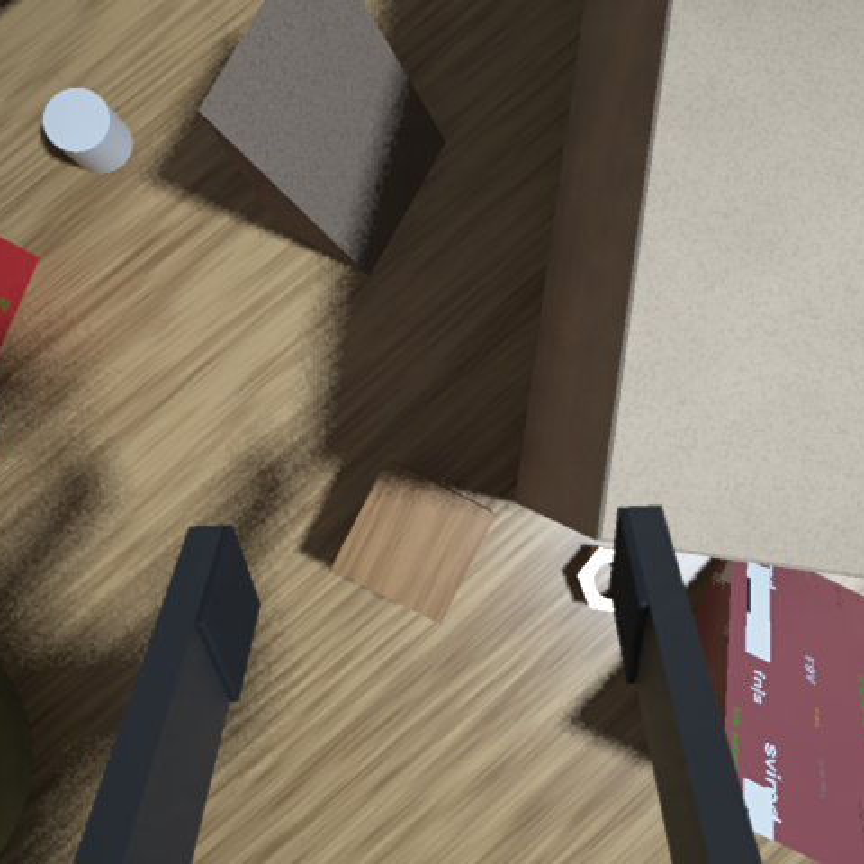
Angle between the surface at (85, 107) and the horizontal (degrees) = 0
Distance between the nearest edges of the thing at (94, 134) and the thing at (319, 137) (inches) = 2.9
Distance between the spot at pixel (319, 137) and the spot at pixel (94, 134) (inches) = 4.3
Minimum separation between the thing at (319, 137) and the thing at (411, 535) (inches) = 3.3
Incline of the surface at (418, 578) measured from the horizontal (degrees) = 0
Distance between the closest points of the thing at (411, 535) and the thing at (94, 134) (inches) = 7.1
